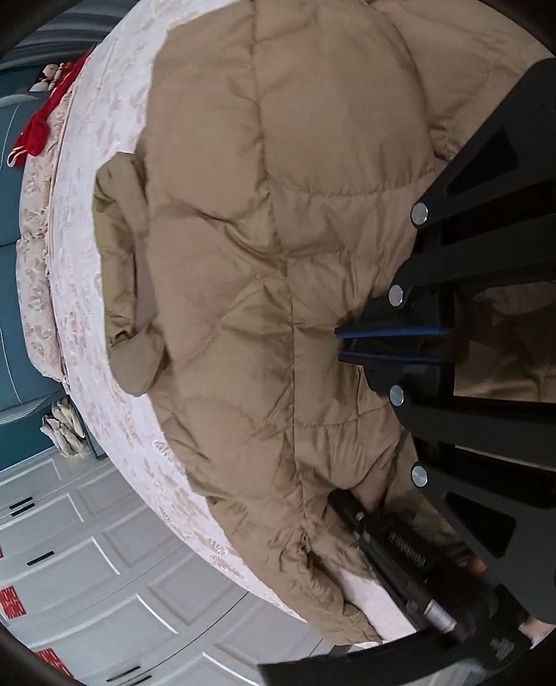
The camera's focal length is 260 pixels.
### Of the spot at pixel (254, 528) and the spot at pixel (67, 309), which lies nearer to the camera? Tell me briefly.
The spot at pixel (254, 528) sits closer.

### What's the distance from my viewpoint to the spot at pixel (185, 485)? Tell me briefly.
Its depth is about 14.1 inches.

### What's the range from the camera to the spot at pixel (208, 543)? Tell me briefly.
I'd say 15.8 inches.

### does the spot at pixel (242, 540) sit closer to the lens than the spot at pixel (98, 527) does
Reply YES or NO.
YES

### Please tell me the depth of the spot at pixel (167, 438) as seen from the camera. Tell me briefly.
10.4 inches or so.

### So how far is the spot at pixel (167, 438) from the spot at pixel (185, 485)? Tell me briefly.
Looks like 6.1 inches.

